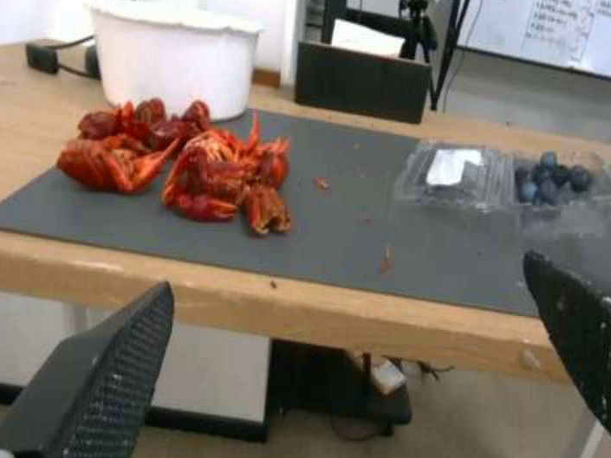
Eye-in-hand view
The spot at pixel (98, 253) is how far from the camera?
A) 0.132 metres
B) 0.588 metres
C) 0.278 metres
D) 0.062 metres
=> C) 0.278 metres
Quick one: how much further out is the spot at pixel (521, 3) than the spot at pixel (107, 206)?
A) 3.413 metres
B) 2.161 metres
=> B) 2.161 metres
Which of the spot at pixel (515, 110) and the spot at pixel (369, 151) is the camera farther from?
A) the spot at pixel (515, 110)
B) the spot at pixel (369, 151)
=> A) the spot at pixel (515, 110)
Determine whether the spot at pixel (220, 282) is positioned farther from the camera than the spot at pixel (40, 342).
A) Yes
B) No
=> B) No
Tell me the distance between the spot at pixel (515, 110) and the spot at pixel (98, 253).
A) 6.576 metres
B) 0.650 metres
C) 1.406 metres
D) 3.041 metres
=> D) 3.041 metres
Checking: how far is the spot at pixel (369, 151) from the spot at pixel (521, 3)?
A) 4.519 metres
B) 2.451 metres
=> B) 2.451 metres
